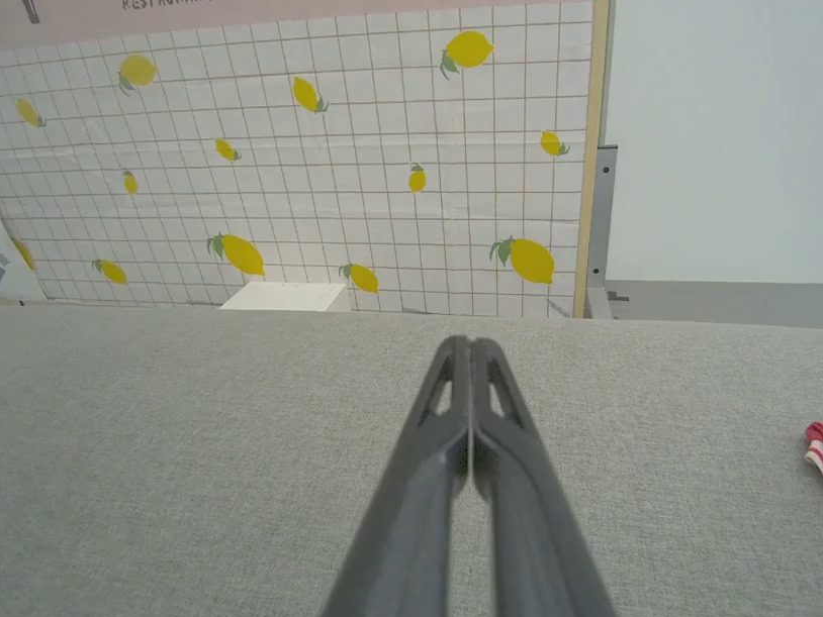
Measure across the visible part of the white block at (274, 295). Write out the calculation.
Actual size: about 23.9 cm
Endpoints: (234, 295), (348, 297)
Apparent size = sqrt((348 - 234)^2 + (297 - 295)^2) = 114 px
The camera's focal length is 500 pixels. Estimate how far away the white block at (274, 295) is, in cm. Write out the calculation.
Depth = focal length * actual size / apparent size = 500 * 23.9 / 114 = 104.8 cm
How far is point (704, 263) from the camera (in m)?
1.045
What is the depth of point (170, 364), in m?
0.401
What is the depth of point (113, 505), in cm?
27.4
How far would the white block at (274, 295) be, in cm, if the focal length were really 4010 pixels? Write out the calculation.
Depth = focal length * actual size / apparent size = 4010 * 23.9 / 114 = 840.7 cm
